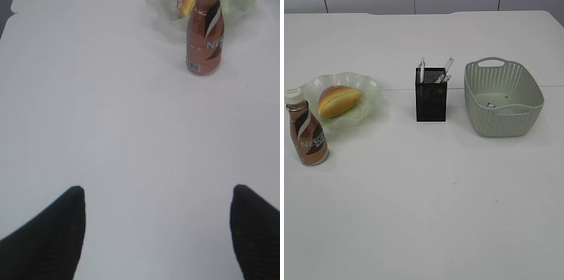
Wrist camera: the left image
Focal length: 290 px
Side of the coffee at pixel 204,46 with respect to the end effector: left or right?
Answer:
right
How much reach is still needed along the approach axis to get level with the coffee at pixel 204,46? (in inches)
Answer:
13.7
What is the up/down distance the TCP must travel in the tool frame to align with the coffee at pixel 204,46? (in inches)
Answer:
up: 1.4
